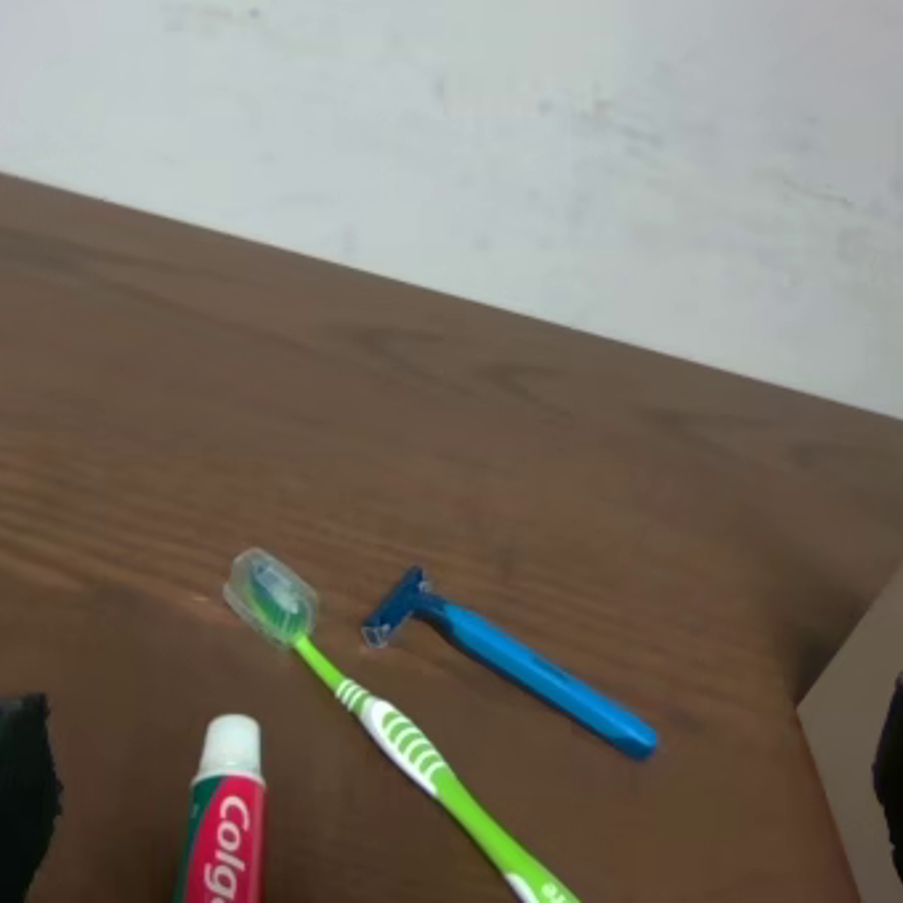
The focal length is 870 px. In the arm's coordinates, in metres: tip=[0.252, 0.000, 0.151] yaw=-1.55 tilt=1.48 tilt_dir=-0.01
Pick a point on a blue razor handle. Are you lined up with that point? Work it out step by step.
Blue razor handle: pixel (476, 636)
Where the gripper would land if lowered vertically: below the picture
Gap right in the picture: about 0.057 m
Gap up in the picture: about 0.174 m
Picture right, in the arm's axes = (cos(yaw), sin(yaw)) = (cos(-1.55), sin(-1.55)) = (0.021, -1.000)
Picture up, in the arm's axes = (-sin(yaw), cos(yaw)) = (1.000, 0.021)
Move = gap right * picture right + gap up * picture up = 0.057 * (0.021, -1.000) + 0.174 * (1.000, 0.021) = (0.175, -0.053) m
Goal = tip + move = (0.252, 0.000) + (0.175, -0.053) = (0.427, -0.053) m
Distance to move = sqrt(0.175^2 + (-0.053)^2) = 0.183 m
Lined up (within 0.02 m)? 0.183 >= 0.02, so no
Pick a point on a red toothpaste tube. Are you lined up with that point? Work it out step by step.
Red toothpaste tube: pixel (227, 787)
Where the gripper would land if lowered vertically: below the picture
Gap right in the picture: about -0.021 m
Gap up in the picture: about 0.087 m
Picture right, in the arm's axes = (cos(yaw), sin(yaw)) = (cos(-1.55), sin(-1.55)) = (0.021, -1.000)
Picture up, in the arm's axes = (-sin(yaw), cos(yaw)) = (1.000, 0.021)
Move = gap right * picture right + gap up * picture up = -0.021 * (0.021, -1.000) + 0.087 * (1.000, 0.021) = (0.087, 0.023) m
Goal = tip + move = (0.252, 0.000) + (0.087, 0.023) = (0.339, 0.023) m
Distance to move = sqrt(0.087^2 + 0.023^2) = 0.090 m
Lined up (within 0.02 m)? 0.090 >= 0.02, so no
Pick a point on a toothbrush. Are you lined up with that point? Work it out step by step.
Toothbrush: pixel (269, 596)
Where the gripper would land if lowered vertically: below the picture
Gap right in the picture: about -0.022 m
Gap up in the picture: about 0.173 m
Picture right, in the arm's axes = (cos(yaw), sin(yaw)) = (cos(-1.55), sin(-1.55)) = (0.021, -1.000)
Picture up, in the arm's axes = (-sin(yaw), cos(yaw)) = (1.000, 0.021)
Move = gap right * picture right + gap up * picture up = -0.022 * (0.021, -1.000) + 0.173 * (1.000, 0.021) = (0.173, 0.026) m
Goal = tip + move = (0.252, 0.000) + (0.173, 0.026) = (0.425, 0.026) m
Distance to move = sqrt(0.173^2 + 0.026^2) = 0.175 m
Lined up (within 0.02 m)? 0.175 >= 0.02, so no
